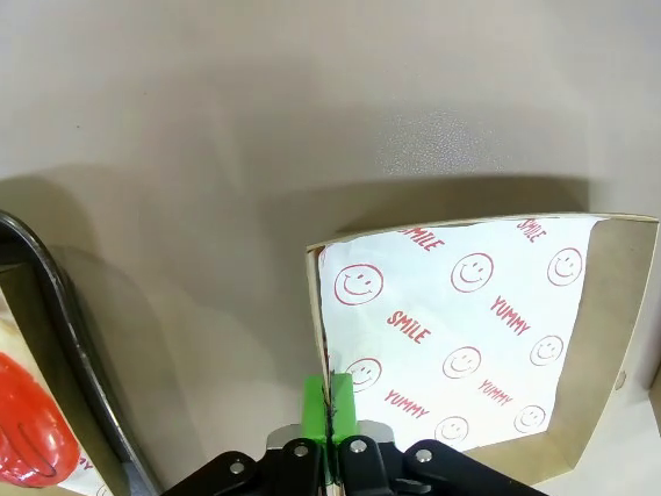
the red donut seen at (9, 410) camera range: 119 mm
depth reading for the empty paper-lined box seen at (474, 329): 168 mm
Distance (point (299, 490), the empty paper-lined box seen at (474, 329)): 113 mm
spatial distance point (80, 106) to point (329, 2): 91 mm
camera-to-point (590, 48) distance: 128 mm
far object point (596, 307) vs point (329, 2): Point (596, 307)
